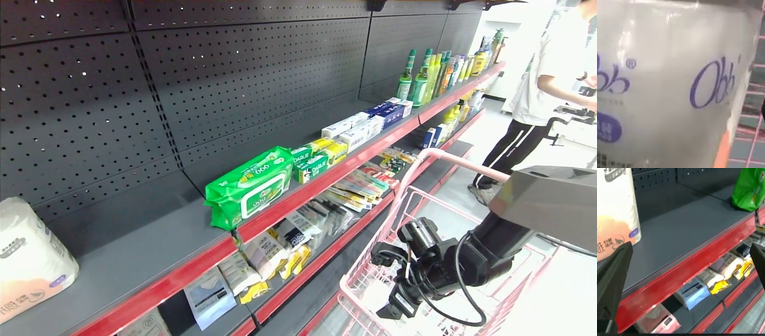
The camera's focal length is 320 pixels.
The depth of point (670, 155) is 14 cm.
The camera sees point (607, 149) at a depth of 13 cm.
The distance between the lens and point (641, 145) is 13 cm.
